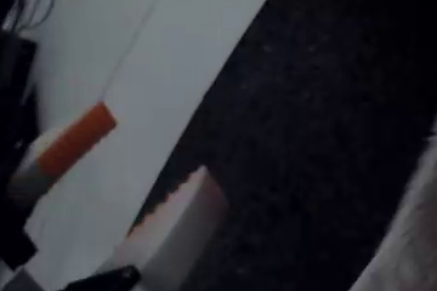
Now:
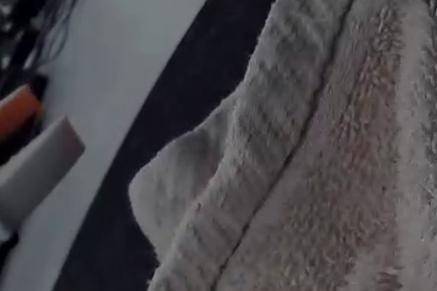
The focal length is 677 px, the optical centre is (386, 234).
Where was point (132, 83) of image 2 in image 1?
[161, 69]
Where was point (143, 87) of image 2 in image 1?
[179, 77]
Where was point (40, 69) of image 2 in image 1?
[25, 32]
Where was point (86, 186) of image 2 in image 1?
[112, 176]
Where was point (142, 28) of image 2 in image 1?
[164, 7]
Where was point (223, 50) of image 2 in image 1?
[306, 64]
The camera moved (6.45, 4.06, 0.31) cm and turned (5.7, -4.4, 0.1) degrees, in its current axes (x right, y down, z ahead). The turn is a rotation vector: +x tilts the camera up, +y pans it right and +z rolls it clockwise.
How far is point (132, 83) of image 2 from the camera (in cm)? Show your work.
In image 1: (161, 69)
Lens distortion: too large to triangulate
Depth by eye ~ 46.0 cm
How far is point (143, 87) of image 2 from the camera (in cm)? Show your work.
In image 1: (179, 77)
Lens distortion: too large to triangulate
Depth by eye ~ 43.4 cm
